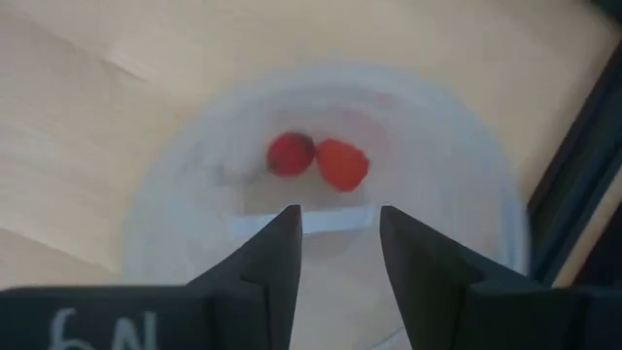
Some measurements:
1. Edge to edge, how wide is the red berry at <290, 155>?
2.3cm
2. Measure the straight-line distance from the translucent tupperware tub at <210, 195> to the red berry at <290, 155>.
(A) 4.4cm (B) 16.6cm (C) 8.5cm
A
